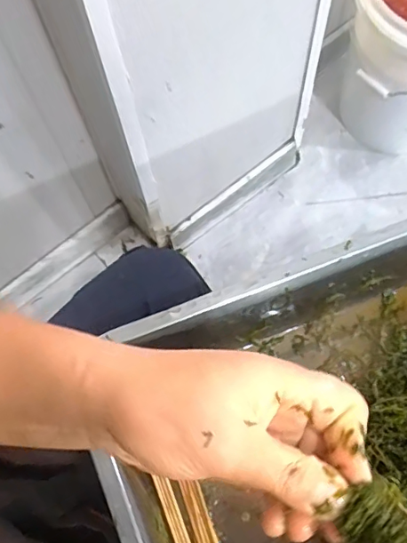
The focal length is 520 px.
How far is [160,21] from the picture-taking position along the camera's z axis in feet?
2.264

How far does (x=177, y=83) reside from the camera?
0.786m

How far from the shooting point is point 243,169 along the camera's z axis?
1128 millimetres

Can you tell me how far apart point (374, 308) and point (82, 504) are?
293 millimetres

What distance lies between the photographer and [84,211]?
108.7cm

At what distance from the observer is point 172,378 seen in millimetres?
225

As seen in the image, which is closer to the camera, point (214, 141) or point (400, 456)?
point (400, 456)

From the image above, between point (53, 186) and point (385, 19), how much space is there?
2.145 feet

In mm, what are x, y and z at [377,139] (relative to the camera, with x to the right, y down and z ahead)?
(395, -286, 1249)

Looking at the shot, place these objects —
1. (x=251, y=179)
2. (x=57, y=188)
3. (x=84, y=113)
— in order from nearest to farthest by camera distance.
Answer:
(x=84, y=113) < (x=57, y=188) < (x=251, y=179)

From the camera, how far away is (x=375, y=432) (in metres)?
0.369

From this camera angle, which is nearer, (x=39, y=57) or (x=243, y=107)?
(x=39, y=57)

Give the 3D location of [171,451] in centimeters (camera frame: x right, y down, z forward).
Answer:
(-1.4, 7.6, 21.2)

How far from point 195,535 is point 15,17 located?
0.623m

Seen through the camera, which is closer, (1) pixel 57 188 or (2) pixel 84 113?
(2) pixel 84 113

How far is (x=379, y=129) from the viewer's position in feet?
4.058

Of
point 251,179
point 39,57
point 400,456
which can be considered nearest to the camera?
point 400,456

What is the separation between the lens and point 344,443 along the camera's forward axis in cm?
22.9

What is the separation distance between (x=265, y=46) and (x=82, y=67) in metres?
0.269

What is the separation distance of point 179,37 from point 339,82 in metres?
0.626

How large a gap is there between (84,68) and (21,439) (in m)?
0.665

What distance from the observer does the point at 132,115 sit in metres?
0.775

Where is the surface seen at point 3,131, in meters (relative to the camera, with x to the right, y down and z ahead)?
(-0.288, -0.193, 0.817)
